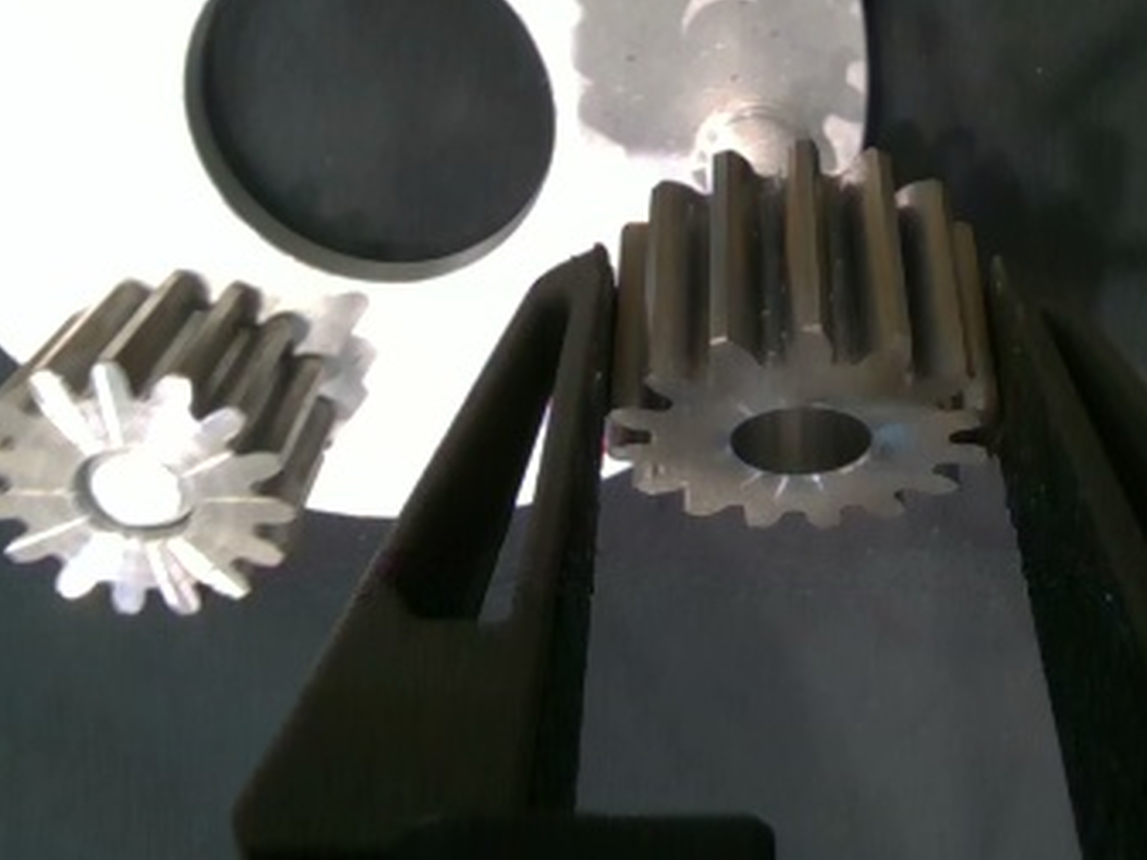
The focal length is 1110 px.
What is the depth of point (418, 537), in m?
0.084
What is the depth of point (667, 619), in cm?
21.2
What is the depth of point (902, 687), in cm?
22.5
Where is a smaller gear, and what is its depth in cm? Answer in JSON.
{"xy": [168, 414], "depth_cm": 14.0}
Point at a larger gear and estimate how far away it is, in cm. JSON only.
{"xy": [807, 339], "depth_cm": 10.3}
